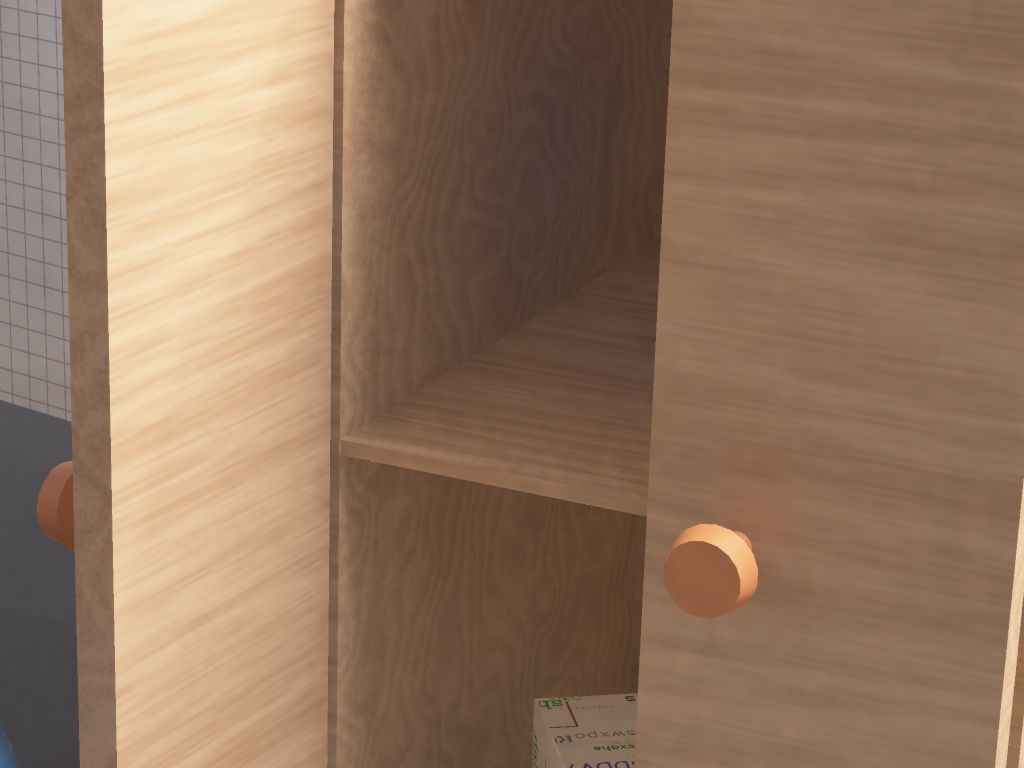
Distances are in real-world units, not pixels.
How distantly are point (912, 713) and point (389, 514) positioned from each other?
0.676 ft

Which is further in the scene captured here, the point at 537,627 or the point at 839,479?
the point at 537,627

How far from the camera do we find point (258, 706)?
864mm

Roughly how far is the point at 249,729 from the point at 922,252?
10.62 inches

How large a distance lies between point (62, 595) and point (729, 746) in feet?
1.789

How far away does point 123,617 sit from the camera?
790mm

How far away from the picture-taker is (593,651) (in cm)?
111.5

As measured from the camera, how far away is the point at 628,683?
1.160 metres

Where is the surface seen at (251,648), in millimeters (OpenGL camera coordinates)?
(-82, -83, -854)

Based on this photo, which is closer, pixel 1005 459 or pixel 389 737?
pixel 1005 459

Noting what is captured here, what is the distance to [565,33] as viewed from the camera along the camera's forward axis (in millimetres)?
982

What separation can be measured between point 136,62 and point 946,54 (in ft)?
0.726

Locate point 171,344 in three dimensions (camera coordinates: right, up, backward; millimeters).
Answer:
(-99, 11, -784)

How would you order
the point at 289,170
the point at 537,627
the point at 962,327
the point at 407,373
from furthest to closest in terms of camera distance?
the point at 537,627, the point at 407,373, the point at 289,170, the point at 962,327

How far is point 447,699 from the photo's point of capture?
0.986 metres

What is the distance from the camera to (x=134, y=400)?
77.4 centimetres

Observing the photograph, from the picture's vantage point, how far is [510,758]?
3.450ft

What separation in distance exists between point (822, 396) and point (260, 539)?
187 millimetres

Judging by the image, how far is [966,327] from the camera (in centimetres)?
75.3

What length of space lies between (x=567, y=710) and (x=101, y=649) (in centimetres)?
26.2

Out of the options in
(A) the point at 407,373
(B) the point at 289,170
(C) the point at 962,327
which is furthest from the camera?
(A) the point at 407,373

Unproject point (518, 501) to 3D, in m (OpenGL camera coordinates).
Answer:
(0.002, -0.044, -1.015)
